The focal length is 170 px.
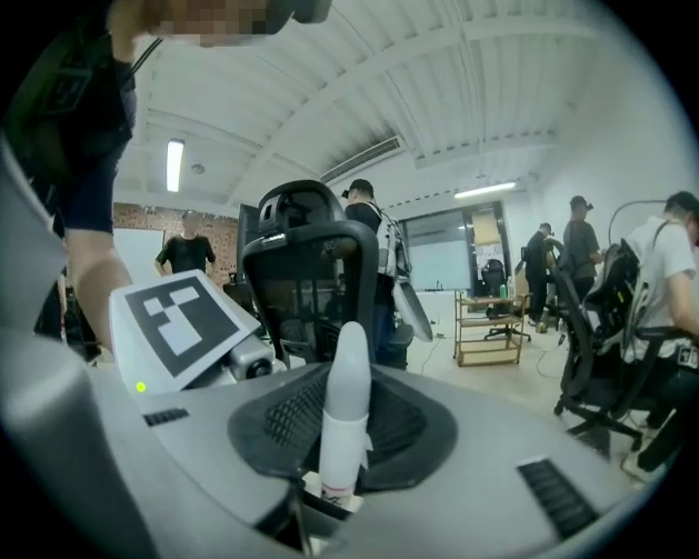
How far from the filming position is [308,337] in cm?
55.5

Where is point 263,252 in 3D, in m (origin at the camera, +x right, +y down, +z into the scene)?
(-0.273, -0.085, 0.496)

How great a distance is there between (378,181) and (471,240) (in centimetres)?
247.0

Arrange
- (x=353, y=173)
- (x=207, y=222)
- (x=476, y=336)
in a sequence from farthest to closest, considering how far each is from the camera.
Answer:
1. (x=207, y=222)
2. (x=353, y=173)
3. (x=476, y=336)

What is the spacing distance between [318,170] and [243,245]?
2.088 m

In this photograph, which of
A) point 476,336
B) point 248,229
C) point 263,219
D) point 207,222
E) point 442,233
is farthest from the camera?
point 442,233

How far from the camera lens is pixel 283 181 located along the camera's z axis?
9.032ft

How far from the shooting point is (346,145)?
2.041m

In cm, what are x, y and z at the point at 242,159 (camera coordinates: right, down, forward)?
(-165.9, -187.8, 200.4)

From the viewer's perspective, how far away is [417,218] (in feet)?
12.924

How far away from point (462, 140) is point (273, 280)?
10.176ft

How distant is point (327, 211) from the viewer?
1.483 ft

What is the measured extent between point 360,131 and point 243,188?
7.151ft

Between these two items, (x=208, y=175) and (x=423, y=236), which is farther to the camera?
(x=423, y=236)

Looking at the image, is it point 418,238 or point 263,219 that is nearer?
point 263,219

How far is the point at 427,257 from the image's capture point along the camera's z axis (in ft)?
12.739

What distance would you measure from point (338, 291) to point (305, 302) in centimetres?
13.2

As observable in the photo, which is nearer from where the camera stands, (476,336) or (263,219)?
(263,219)

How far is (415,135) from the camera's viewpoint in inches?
71.70

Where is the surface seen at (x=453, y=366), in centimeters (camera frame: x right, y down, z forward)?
(109.0, 90.4, 147.6)

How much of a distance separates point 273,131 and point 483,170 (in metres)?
3.631

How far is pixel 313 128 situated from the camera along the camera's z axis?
1.683 meters

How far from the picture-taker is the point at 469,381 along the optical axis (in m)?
1.172
